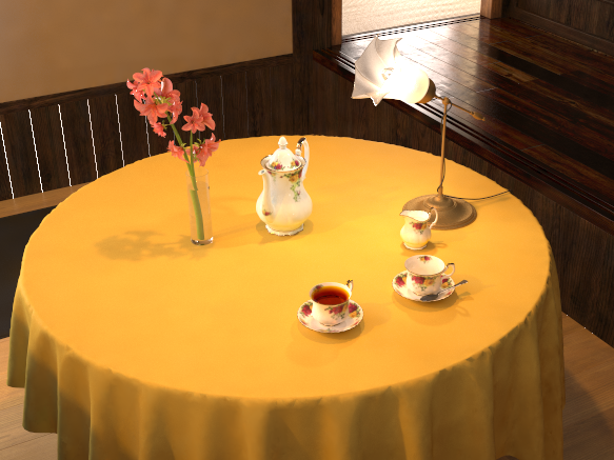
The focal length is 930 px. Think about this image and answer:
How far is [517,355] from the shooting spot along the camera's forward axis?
80.5 inches

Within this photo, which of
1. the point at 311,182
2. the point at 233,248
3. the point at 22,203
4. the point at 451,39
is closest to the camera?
the point at 233,248

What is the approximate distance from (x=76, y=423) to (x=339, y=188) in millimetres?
973

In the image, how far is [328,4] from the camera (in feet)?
14.6

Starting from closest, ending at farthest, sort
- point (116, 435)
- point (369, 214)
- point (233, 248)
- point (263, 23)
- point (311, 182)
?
point (116, 435)
point (233, 248)
point (369, 214)
point (311, 182)
point (263, 23)

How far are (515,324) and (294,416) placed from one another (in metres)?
0.54

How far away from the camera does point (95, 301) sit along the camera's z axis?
211cm

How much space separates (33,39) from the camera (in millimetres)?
3883

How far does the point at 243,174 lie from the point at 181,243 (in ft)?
1.39

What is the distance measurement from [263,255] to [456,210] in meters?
0.53

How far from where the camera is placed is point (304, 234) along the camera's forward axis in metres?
2.37

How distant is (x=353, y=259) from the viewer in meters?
2.26

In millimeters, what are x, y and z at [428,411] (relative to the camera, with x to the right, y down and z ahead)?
(243, 362, 1868)

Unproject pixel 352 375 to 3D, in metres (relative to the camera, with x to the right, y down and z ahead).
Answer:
(0.09, 0.29, 1.86)

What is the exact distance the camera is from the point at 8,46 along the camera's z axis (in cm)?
385

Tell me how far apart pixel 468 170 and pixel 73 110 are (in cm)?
206

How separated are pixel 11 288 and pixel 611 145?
229 centimetres

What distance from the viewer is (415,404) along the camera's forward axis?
185 centimetres

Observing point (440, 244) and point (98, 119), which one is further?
point (98, 119)

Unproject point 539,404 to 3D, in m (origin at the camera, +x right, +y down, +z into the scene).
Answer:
(0.53, 0.40, 2.10)

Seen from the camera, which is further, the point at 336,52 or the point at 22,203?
the point at 336,52

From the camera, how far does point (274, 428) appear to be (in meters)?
1.82

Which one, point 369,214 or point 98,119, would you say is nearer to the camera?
point 369,214
